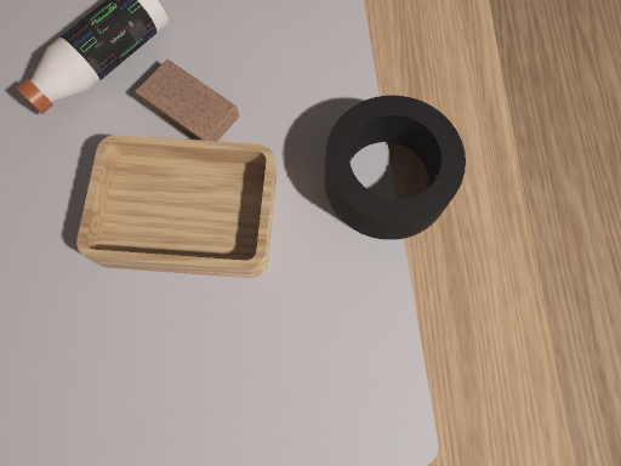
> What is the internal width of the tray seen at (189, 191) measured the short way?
10 cm.
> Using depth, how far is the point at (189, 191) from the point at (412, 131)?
20 cm.
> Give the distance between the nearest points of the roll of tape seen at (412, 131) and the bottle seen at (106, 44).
20 cm.
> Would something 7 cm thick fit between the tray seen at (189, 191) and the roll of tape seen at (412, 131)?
No.
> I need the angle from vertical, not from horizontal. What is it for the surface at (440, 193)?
90°.
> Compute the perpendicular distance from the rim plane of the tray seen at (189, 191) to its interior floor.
3 cm.
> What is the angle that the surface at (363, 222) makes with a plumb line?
0°.
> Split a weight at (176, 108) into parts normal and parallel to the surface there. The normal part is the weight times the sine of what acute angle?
90°.
